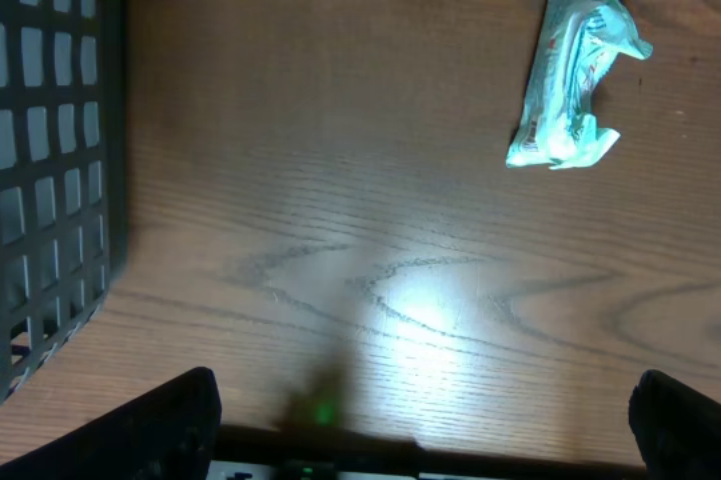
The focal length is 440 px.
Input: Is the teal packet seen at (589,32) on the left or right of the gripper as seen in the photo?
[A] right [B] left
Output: A
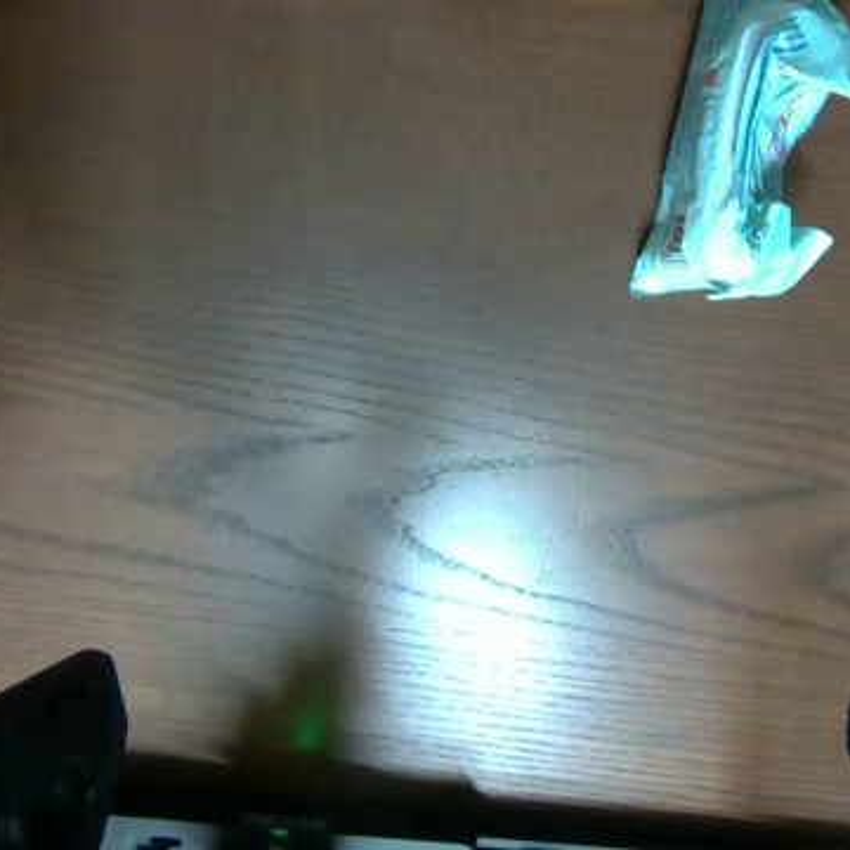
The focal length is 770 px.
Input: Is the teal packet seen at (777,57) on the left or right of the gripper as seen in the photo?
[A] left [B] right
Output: B
